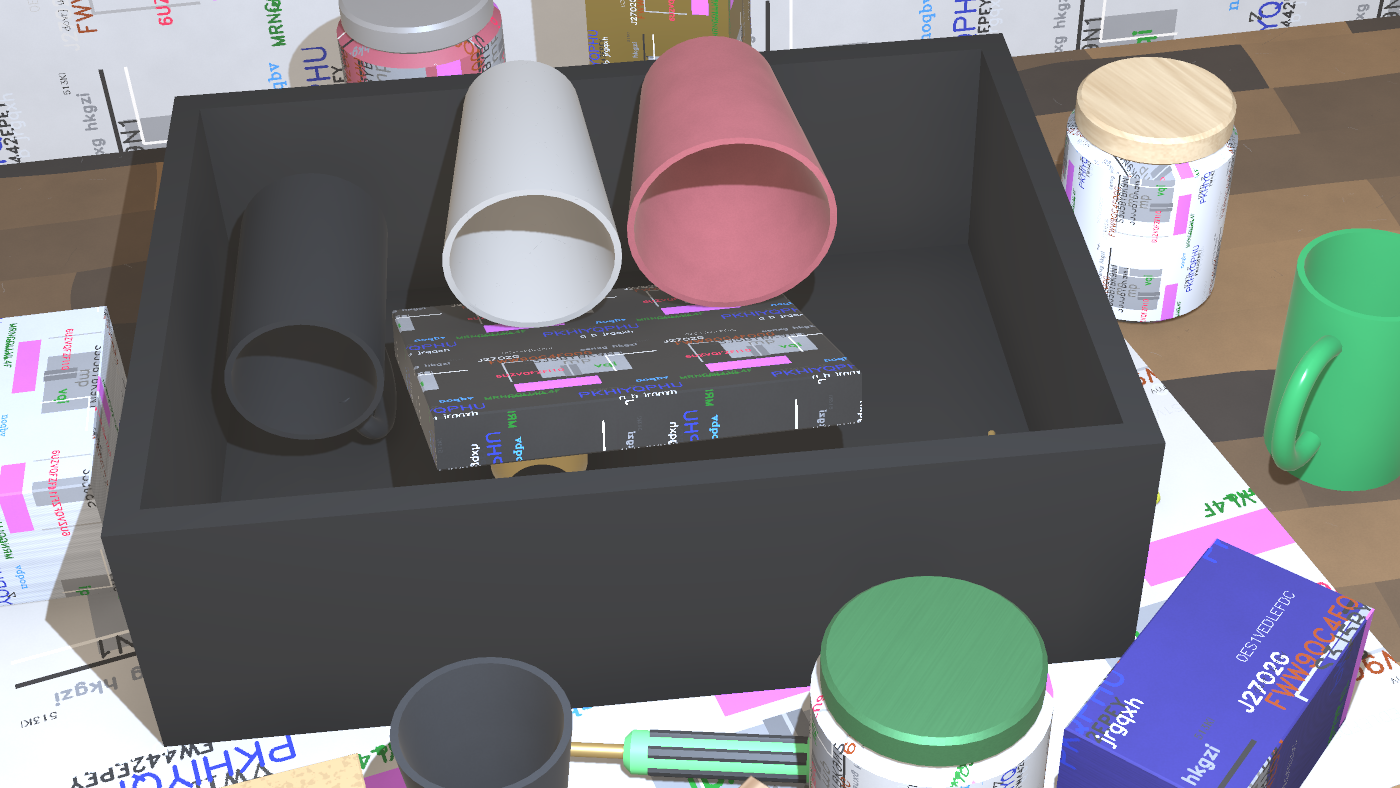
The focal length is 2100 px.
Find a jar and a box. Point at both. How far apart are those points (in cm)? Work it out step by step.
Jar: pixel (930, 691), depth ≈ 72.8 cm
Box: pixel (618, 377), depth ≈ 85.5 cm
Offset across the image ≈ 15.8 cm
Depth offset = 85.5 - 72.8 = 12.7 cm
Distance = sqrt(offset across the image^2 + depth offset^2) = sqrt(15.8^2 + 12.7^2) = 20.3 cm
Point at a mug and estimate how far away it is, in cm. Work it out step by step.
Location: (1340, 364)
Edge pixels: (1332, 232), (1332, 489)
Apparent size = 489 - 232 = 257 px
Actual size ≈ 11.5 cm
Distance = focal length * actual size / apparent size = 2100 * 11.5 / 257 = 94.0 cm
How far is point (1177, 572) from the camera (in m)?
0.910
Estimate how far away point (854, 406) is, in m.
0.859
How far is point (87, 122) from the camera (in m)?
1.365
